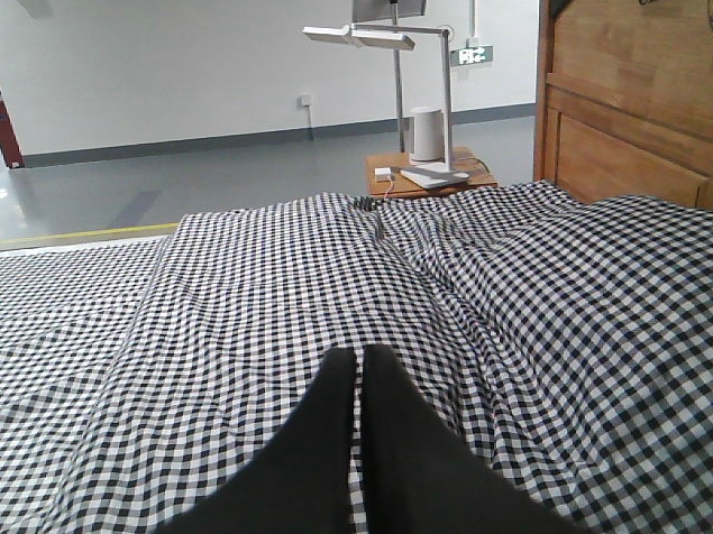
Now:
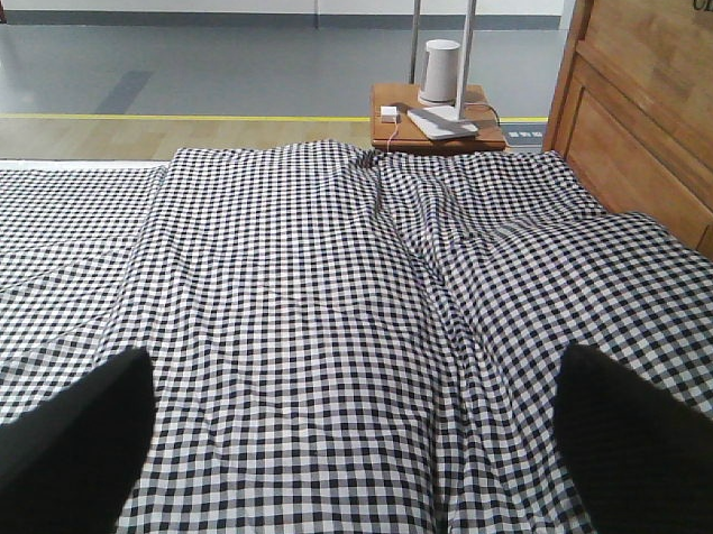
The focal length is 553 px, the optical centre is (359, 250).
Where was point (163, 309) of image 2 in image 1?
[173, 331]
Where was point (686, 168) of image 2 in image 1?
[666, 142]
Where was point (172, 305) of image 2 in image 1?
[182, 327]
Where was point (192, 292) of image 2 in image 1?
[201, 314]
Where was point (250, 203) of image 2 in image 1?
[255, 243]
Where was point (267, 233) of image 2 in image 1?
[273, 263]
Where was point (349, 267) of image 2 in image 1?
[355, 277]
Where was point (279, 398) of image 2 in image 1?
[293, 383]
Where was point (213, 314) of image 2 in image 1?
[223, 329]
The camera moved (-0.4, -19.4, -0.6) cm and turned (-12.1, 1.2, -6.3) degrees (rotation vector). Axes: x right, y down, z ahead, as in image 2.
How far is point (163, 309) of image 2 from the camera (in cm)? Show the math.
In image 1: (173, 331)
Lens distortion: small
Without the rotation = (173, 331) rotated by (12.1, -1.2, 6.3) degrees = (160, 192)
Parallax in y = 192 − 309 = -117 px
Pixels from centre = 192 − 250 = -58 px
Depth = (focal length × move down − pixels from centre × move ahead) / parallax = (553 × (-19.4) − (-58) × (-0.6)) / (-117) = (-10728.2 − 34.8) / (-117) = -10763 / (-117) = 92.0 cm
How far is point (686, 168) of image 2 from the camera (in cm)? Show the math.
In image 1: (666, 142)
Lens distortion: small
Without the rotation = (666, 142) rotated by (12.1, -1.2, 6.3) degrees = (686, 53)
Parallax in y = 53 − 168 = -115 px
Pixels from centre = 53 − 250 = -197 px
Depth = (focal length × move down − pixels from centre × move ahead) / parallax = (553 × (-19.4) − (-197) × (-0.6)) / (-115) = (-10728.2 − 118.2) / (-115) = -10846.4 / (-115) = 94.3 cm
